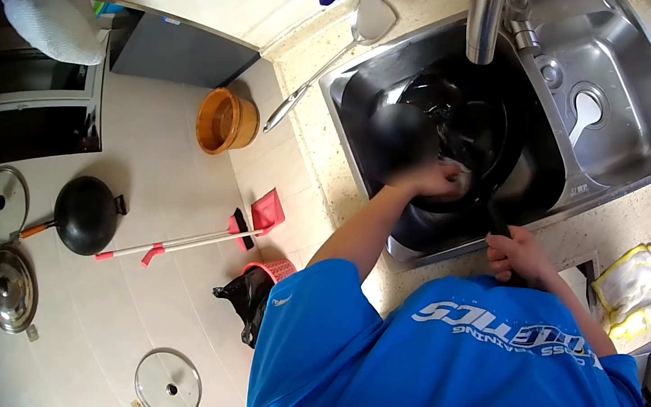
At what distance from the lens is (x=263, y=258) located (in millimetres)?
1778

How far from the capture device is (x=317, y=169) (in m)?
0.53

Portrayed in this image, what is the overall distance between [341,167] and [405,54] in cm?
25.3

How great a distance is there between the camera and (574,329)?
0.18 metres

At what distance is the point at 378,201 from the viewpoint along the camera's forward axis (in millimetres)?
407

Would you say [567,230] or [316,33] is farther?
[316,33]

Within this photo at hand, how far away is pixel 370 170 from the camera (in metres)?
0.55

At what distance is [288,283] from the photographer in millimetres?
310

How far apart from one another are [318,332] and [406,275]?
11.45 inches

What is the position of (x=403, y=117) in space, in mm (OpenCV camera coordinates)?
(166, -189, 568)

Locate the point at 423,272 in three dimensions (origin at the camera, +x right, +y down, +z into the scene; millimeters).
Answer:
(167, 118, 445)

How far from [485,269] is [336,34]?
51.5cm

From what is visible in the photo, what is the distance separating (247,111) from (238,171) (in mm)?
465

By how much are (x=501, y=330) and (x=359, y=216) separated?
0.25 m

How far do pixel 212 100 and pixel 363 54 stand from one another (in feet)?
4.42

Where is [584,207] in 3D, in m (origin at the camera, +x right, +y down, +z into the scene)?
(0.398, 0.000, 0.291)

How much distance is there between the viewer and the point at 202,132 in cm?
162.3

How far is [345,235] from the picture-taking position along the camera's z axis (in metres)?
0.38

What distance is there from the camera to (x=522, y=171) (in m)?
0.46
